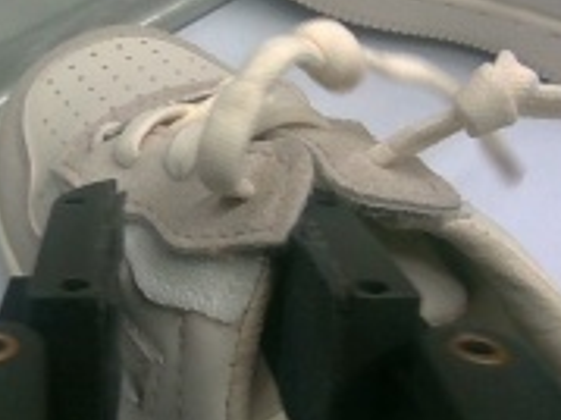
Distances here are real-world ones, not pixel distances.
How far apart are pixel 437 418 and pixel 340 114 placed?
148 millimetres

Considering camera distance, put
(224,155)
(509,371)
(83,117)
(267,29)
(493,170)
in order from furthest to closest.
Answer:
1. (267,29)
2. (493,170)
3. (83,117)
4. (224,155)
5. (509,371)

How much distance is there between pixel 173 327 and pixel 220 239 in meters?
0.01

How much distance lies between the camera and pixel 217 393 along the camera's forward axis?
0.277ft

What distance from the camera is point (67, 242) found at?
0.08 m

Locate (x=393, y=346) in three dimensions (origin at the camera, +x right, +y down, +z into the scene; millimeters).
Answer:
(11, 14, 75)

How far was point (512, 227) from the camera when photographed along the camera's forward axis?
0.19m

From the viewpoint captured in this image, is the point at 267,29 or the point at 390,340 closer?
the point at 390,340

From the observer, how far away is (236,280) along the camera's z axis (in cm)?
8.8

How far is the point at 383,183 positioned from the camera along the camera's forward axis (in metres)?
0.10

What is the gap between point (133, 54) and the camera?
0.15 m

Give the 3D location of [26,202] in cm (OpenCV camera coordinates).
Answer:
(-5.5, -0.2, 14.0)

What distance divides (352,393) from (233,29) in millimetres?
168

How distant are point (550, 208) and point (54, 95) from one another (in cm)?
13.0

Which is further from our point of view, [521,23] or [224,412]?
[521,23]

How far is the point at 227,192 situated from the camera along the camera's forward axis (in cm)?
9.2

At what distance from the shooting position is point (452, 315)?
10.4 centimetres

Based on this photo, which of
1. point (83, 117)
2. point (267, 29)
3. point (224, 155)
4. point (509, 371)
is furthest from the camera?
point (267, 29)

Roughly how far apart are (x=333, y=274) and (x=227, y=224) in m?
0.02

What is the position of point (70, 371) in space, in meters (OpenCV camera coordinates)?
(-0.023, 0.018, 0.071)

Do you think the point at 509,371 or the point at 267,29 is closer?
the point at 509,371

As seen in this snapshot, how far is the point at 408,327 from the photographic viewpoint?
76 millimetres
